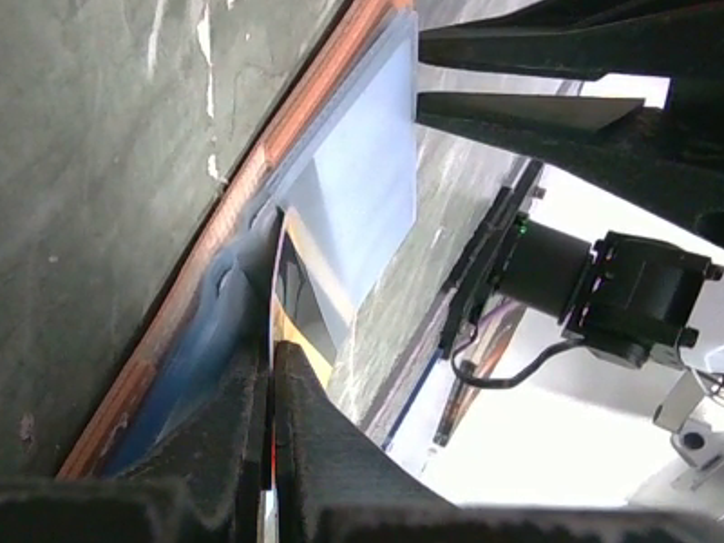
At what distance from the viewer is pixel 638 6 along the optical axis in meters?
0.164

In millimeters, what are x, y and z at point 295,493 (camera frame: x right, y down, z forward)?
(-7, 22, 71)

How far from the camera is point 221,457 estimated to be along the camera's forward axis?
82 millimetres

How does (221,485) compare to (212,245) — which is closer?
(221,485)

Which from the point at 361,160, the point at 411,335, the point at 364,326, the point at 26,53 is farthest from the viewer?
the point at 411,335

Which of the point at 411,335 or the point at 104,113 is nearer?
the point at 104,113

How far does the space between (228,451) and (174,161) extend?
0.046 meters

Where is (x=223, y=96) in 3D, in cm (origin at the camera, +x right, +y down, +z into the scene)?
(-2.2, -2.8, 11.2)

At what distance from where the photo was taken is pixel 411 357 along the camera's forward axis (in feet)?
1.404

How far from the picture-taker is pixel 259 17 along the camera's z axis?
113mm

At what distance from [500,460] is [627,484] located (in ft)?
0.682

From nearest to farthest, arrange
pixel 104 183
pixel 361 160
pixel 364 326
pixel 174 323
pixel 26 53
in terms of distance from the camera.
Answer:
pixel 26 53, pixel 104 183, pixel 174 323, pixel 361 160, pixel 364 326

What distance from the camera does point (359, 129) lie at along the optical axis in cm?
15.9

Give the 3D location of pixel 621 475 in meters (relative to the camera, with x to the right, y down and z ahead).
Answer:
(0.435, 0.344, 1.257)

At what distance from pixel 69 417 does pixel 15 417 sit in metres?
0.014

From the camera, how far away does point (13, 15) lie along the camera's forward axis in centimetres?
6.7

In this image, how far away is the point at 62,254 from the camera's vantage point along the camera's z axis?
90mm

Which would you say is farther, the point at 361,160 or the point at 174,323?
the point at 361,160

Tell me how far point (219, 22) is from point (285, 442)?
6.1 cm

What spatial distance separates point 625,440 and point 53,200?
128.7 centimetres

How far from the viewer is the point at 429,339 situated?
45.8 centimetres

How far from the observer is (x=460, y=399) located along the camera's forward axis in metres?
0.964

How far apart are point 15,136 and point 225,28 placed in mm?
42
